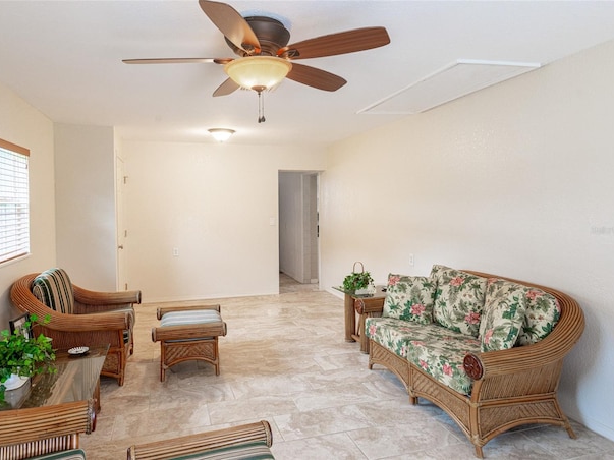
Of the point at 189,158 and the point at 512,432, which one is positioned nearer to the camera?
the point at 512,432

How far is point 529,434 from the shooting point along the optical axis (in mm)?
2697

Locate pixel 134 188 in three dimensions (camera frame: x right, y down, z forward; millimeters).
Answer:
(-2509, -601, 6239)

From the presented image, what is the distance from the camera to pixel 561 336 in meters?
2.56

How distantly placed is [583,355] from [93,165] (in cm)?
512

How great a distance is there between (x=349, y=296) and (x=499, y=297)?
5.97ft

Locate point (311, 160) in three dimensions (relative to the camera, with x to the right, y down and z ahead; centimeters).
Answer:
(7, -115, 707)

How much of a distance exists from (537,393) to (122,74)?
351 centimetres

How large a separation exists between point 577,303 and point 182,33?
2928 mm

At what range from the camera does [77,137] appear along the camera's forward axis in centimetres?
498

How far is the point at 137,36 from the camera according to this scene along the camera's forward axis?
2.43 metres

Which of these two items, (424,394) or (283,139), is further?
(283,139)

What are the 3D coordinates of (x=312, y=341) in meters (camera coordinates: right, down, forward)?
(0.05, 1.18, 4.57)

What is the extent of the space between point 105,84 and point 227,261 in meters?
3.78

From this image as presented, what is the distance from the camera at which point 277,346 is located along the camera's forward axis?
14.4 ft

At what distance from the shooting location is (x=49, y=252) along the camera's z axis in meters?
4.68

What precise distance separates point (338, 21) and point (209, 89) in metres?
1.59

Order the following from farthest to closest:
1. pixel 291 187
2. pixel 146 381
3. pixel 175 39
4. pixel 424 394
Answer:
pixel 291 187, pixel 146 381, pixel 424 394, pixel 175 39

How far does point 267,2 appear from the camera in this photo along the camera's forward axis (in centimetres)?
205

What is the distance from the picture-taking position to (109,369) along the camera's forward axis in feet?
11.2

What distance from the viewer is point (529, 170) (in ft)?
10.4

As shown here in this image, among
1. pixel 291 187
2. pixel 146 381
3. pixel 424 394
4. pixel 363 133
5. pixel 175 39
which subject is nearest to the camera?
pixel 175 39

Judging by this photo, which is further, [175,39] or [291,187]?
[291,187]
